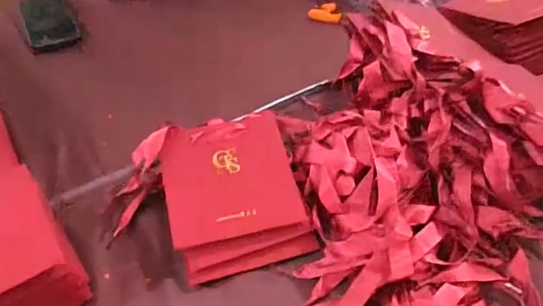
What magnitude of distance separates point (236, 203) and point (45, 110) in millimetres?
341

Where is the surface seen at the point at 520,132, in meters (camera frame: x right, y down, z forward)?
(0.253, -0.021, 0.469)

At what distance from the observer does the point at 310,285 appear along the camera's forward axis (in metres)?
0.465

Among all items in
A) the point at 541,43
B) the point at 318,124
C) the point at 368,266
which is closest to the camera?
the point at 368,266

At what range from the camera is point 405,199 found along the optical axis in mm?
500

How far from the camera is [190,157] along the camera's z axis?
1.696 ft

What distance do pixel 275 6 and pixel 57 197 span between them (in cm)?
52.1

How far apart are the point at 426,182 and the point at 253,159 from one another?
0.661 ft

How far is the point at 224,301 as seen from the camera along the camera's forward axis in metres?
0.463

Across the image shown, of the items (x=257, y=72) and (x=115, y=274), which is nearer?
(x=115, y=274)

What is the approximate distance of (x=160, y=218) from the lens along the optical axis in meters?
0.513

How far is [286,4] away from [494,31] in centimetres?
37.0

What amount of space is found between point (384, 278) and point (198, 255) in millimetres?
188

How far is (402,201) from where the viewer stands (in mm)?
499

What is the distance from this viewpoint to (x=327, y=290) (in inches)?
18.15

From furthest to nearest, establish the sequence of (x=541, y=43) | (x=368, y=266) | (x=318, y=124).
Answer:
(x=541, y=43), (x=318, y=124), (x=368, y=266)

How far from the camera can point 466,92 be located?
20.09 inches

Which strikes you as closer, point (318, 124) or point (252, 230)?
point (252, 230)

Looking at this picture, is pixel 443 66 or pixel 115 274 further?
pixel 443 66

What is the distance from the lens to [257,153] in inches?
20.66

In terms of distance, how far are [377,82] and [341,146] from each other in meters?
0.099

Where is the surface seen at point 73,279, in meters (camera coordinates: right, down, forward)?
(-0.180, 0.115, 0.422)

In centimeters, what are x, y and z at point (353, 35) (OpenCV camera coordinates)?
(10.7, -15.3, 60.2)
